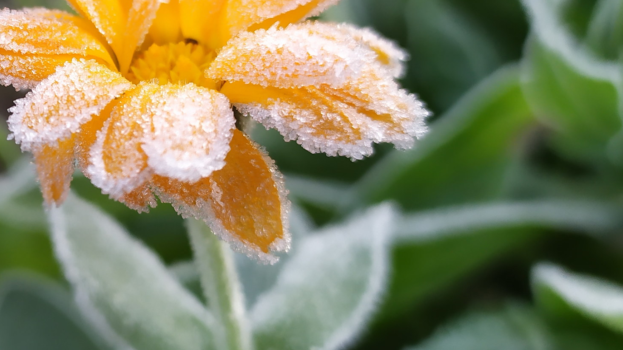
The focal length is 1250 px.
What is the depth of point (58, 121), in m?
0.112
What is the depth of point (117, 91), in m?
0.117
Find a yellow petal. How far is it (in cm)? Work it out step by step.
Location: (337, 113)
Endpoints: (220, 90), (425, 118)
Span in pixels = sqrt((425 - 220)**2 + (118 - 90)**2) = 207 px
Physical span ~ 1.9 cm
Distance = focal length * physical span / span in pixels = 1250 * 1.9 / 207 = 11.5 cm
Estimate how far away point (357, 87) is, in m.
0.116
